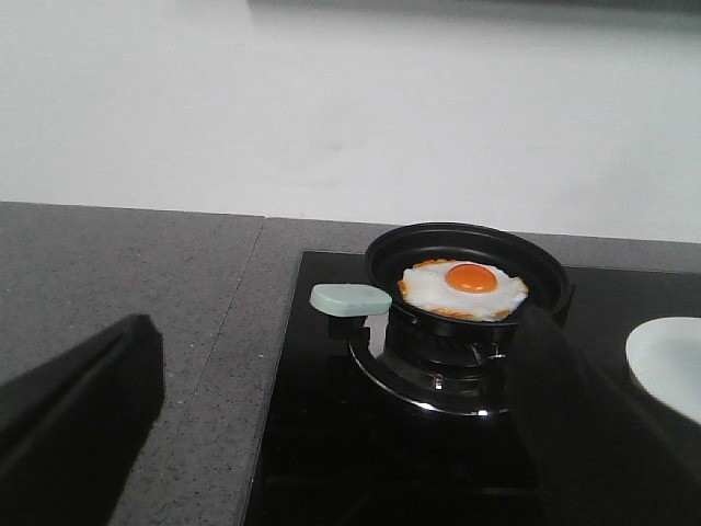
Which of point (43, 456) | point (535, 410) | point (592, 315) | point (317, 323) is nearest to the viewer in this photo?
point (43, 456)

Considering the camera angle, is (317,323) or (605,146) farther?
(605,146)

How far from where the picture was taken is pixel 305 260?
625mm

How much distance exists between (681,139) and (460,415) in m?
0.503

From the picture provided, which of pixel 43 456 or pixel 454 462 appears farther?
pixel 454 462

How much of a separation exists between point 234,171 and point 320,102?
0.478 ft

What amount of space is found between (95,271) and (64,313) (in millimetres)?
82

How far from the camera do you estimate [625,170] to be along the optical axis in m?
0.700

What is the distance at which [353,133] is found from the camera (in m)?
0.679

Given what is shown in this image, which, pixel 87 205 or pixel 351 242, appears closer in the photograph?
pixel 351 242

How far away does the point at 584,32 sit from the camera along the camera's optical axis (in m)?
0.624

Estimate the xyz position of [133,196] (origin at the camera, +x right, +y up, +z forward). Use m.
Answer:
(-0.292, 0.056, 0.722)

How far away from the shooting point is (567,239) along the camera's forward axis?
72.9 cm

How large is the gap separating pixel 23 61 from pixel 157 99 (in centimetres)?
15.6

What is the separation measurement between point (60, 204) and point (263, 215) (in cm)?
27.0

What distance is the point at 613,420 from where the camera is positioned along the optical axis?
75 mm

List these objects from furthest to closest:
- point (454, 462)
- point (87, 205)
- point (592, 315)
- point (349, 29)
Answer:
point (87, 205) > point (349, 29) > point (592, 315) > point (454, 462)

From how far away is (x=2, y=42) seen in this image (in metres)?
0.627

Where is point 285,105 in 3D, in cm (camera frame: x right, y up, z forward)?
(-8.1, 16.4, 66.2)

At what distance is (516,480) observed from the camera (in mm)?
360

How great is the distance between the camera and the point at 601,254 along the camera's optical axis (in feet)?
2.271

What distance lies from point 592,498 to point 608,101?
67.6 centimetres

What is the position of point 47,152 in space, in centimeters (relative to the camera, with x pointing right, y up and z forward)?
(-38.9, 11.0, 69.3)
